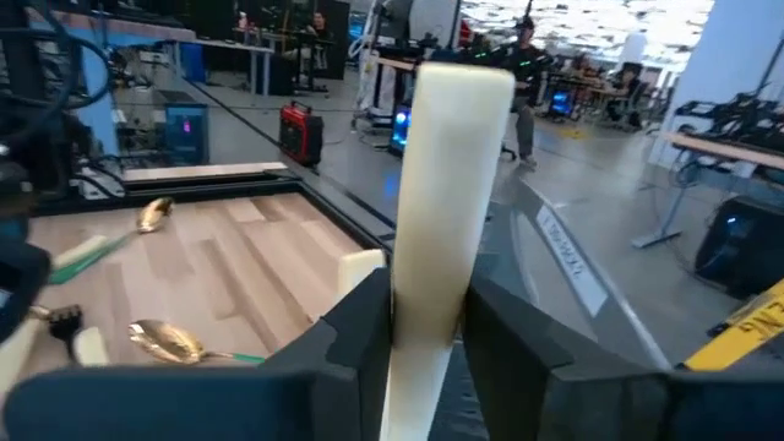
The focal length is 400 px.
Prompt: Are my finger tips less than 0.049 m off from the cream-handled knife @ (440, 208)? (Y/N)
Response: Y.

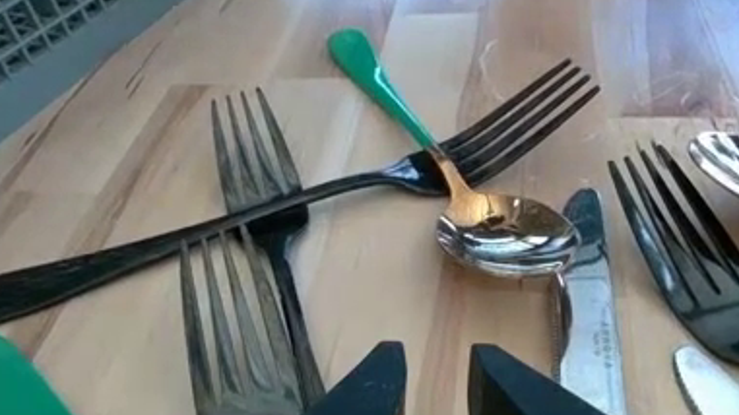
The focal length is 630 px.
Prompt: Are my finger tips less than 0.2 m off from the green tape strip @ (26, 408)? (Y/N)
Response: Y.

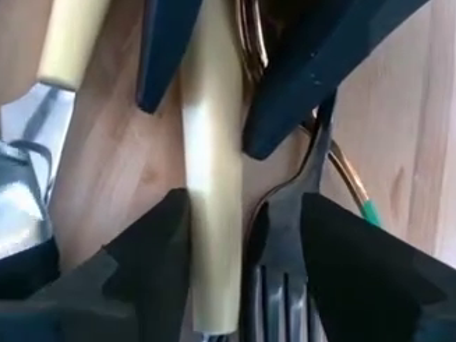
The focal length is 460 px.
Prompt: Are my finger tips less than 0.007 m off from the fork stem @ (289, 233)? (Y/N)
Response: N.

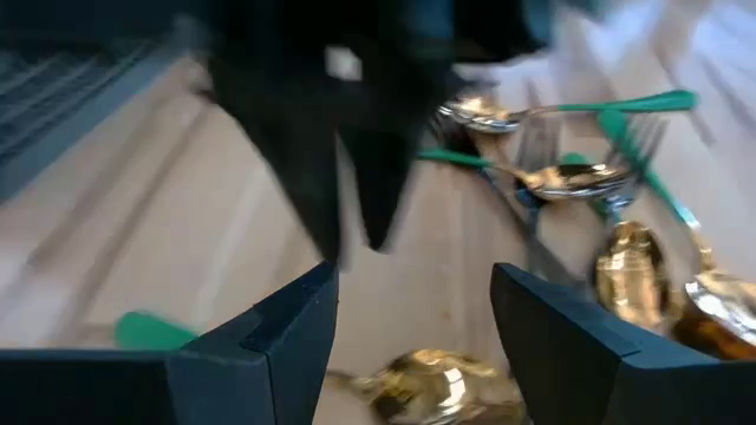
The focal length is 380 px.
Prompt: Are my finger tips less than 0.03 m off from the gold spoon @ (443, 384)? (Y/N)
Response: N.

